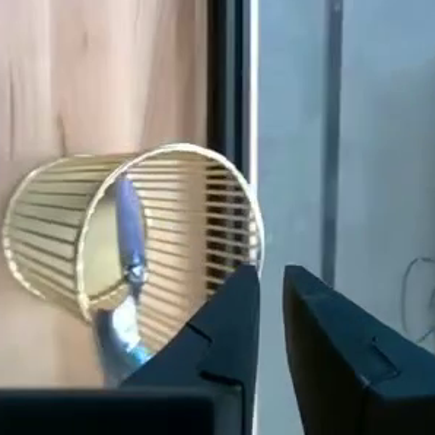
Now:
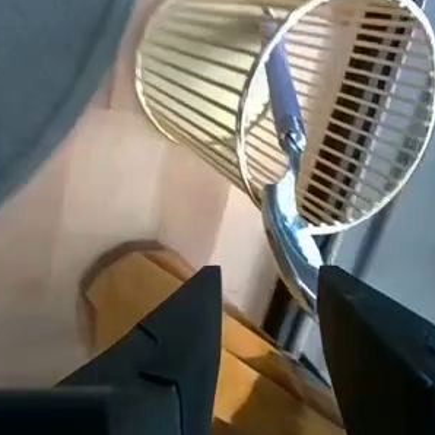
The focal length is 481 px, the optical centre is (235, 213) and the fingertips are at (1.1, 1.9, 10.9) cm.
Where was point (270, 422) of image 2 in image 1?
out of view
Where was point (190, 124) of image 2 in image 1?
[53, 283]
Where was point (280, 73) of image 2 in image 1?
[125, 219]
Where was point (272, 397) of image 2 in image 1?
out of view
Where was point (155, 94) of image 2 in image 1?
[27, 262]
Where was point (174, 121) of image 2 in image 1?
[46, 284]
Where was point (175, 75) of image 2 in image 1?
[39, 241]
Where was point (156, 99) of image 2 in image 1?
[29, 268]
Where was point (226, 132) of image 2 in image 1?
[69, 279]
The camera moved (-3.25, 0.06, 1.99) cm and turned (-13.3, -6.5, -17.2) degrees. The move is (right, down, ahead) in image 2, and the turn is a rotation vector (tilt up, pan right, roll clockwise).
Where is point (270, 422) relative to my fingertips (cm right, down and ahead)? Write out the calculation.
Match in image 1: out of view, so can't triangulate
Depth by eye ≈ 15.7 cm
Right of the camera = (x - centre x) × depth / focal length = (270 - 235) × 15.7 / 481 = 1.1 cm
Down from the camera = (y - centre y) × depth / focal length = (422 - 213) × 15.7 / 481 = 6.8 cm
Offset = (right, down, depth) - fingertips = (1.1, 6.8, 15.7) - (1.1, 1.9, 10.9) = (0.0, 4.9, 4.8) cm
Is that point where the fingertips would close? no
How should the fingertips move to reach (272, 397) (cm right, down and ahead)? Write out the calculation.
Match in image 1: out of view, so can't triangulate
Depth by eye ≈ 16.5 cm
Right of the camera = (x - centre x) × depth / focal length = (272 - 235) × 16.5 / 481 = 1.3 cm
Down from the camera = (y - centre y) × depth / focal length = (397 - 213) × 16.5 / 481 = 6.3 cm
Offset = (right, down, depth) - fingertips = (1.3, 6.3, 16.5) - (1.1, 1.9, 10.9) = (0.2, 4.4, 5.6) cm
Is that point where the fingertips would close? no
